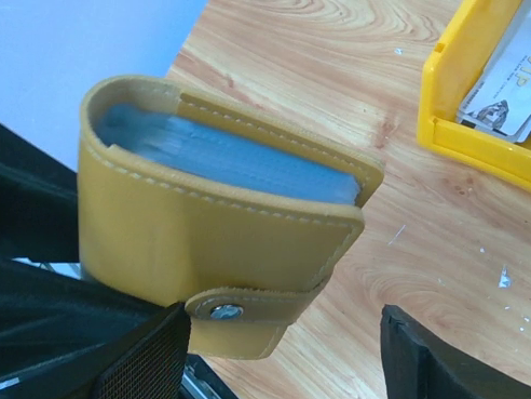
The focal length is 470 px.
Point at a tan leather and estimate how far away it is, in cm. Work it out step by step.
Pixel: (194, 240)
Edge pixels: (79, 173), (331, 274)
Apparent size = √((331 - 79)² + (274 - 173)²) = 271 px
True size ≈ 6.9 cm
Distance = focal length × true size / apparent size = 470 × 6.9 / 271 = 12.0 cm
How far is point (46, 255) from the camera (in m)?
0.160
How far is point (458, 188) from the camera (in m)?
0.377
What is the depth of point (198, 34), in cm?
57.5
